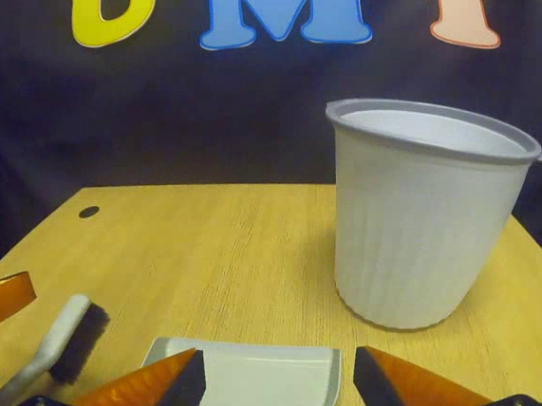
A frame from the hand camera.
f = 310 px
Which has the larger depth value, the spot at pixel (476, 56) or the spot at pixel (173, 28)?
The spot at pixel (173, 28).

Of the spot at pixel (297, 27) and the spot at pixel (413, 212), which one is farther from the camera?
The spot at pixel (297, 27).

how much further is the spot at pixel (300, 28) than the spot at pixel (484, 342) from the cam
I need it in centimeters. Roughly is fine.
18 cm.

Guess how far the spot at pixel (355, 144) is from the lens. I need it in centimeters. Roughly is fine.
22 cm.

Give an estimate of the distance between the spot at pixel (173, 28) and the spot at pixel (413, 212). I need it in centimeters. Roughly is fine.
54 cm.

